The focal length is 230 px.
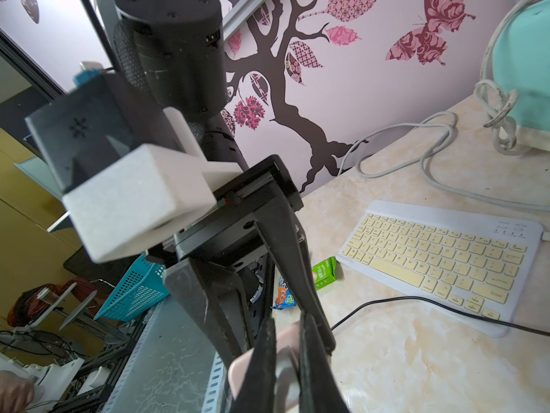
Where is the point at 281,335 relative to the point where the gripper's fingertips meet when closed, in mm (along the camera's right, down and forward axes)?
(-1, 4, 5)

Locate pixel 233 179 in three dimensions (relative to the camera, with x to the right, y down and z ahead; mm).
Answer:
(-25, -16, 139)

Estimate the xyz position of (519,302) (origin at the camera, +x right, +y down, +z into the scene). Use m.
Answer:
(0.268, 0.097, 0.245)

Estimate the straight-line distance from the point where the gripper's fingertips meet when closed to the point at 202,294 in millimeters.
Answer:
52

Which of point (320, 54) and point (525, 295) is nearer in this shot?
point (525, 295)

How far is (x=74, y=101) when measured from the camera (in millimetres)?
65

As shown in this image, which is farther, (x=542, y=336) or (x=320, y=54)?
(x=320, y=54)

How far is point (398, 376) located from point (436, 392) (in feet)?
0.124

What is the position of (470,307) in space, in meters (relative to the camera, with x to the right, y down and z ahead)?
(0.232, 0.111, 0.268)

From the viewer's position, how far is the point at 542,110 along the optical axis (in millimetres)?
296

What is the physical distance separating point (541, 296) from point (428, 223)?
0.507 feet

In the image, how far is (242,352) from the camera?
0.434 feet

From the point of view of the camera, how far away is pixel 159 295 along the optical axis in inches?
31.14

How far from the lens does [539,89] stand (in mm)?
285

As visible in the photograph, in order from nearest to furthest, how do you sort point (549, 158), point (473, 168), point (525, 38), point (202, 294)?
point (202, 294) < point (525, 38) < point (549, 158) < point (473, 168)

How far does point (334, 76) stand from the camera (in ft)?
1.861

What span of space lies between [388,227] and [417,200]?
7.4 cm

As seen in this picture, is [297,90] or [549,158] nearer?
[549,158]

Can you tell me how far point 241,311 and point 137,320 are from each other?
0.878 meters

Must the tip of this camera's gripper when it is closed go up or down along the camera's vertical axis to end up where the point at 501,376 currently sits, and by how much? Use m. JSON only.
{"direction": "down", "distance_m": 0.106}

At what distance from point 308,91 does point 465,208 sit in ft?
1.404

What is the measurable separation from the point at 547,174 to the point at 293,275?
42.7cm

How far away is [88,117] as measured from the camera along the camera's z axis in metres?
0.064

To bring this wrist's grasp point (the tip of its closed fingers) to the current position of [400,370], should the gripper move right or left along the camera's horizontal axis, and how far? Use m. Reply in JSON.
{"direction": "right", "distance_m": 0.145}

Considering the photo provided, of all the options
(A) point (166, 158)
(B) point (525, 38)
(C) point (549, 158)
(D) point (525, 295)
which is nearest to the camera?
(A) point (166, 158)

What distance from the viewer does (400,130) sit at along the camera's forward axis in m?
0.618

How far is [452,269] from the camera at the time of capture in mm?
307
